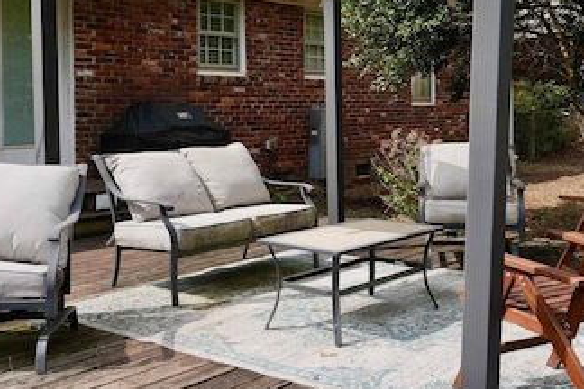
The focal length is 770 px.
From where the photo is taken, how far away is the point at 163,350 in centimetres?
406

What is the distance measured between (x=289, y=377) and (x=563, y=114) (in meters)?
14.1

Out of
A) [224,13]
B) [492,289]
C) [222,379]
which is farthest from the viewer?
[224,13]

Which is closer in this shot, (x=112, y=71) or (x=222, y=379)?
(x=222, y=379)

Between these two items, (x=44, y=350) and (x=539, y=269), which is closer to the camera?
(x=539, y=269)

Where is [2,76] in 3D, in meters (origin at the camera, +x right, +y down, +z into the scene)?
(-2.98, -1.21, 7.76)

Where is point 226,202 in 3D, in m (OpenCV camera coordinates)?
(-0.51, 0.06, 5.96)

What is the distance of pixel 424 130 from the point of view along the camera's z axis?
1369 centimetres

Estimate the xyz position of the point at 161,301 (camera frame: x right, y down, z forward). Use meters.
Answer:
(-0.85, 0.69, 5.04)

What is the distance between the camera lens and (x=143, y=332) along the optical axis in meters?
4.38

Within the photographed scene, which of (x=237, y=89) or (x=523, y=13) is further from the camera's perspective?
(x=237, y=89)

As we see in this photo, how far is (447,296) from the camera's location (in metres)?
5.15

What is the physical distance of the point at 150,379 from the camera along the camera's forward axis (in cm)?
365

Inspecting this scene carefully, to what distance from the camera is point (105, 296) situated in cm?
519

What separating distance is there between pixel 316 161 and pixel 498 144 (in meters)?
8.46

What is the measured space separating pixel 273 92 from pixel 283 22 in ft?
3.43

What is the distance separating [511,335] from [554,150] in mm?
12743

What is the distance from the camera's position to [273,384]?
3.59 meters

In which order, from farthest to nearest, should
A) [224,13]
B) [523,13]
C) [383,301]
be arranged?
[224,13] > [523,13] > [383,301]

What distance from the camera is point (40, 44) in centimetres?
491

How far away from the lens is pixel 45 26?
4873 millimetres

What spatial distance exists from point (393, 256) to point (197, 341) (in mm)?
2677

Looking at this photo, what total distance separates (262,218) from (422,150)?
159cm
